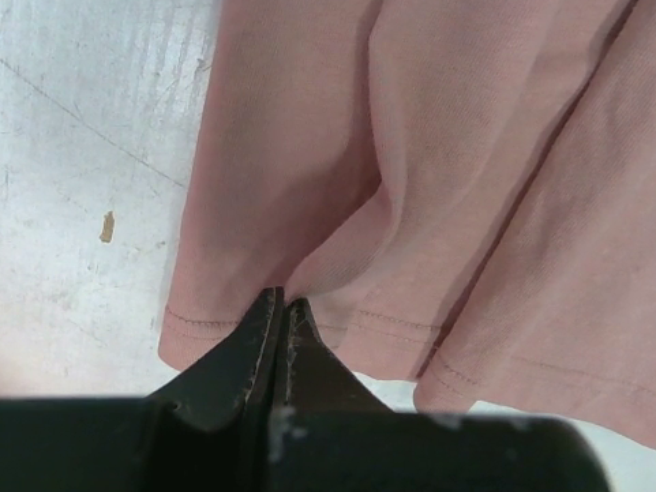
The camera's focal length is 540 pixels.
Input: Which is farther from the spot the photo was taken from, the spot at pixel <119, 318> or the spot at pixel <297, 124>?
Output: the spot at pixel <119, 318>
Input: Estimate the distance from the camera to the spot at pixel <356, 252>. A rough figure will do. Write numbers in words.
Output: six inches
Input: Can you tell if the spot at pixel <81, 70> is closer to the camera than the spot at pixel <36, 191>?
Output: yes
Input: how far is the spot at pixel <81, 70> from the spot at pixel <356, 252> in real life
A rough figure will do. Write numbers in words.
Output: four inches
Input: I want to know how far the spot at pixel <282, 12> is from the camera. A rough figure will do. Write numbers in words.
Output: five inches
